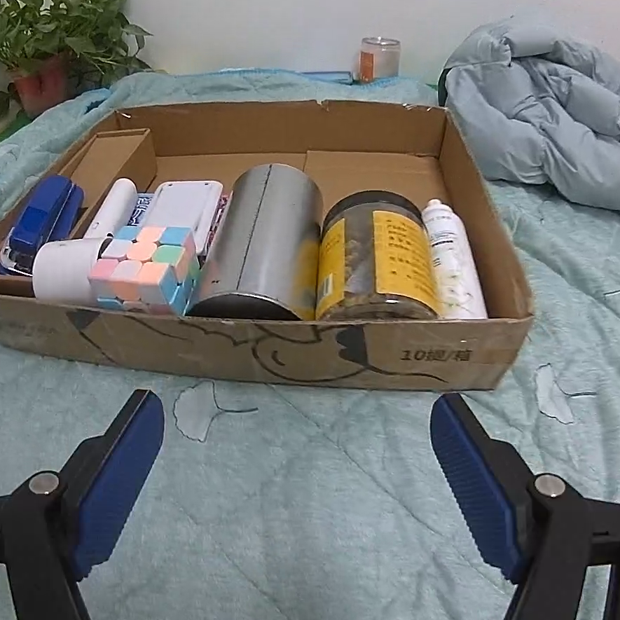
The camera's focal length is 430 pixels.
(1) To drag the yellow-labelled jar away from the blue stapler, should I pull it rightward in the picture?
Solution: Yes
(2) Numbering them 1 and 2 from the left in this photo, which gets number 1, the blue stapler or the pastel cube located at x=145, y=271?
Solution: The blue stapler
(3) Would taping a card over the right half of the image leave the pastel cube located at x=145, y=271 mostly uncovered?
Solution: Yes
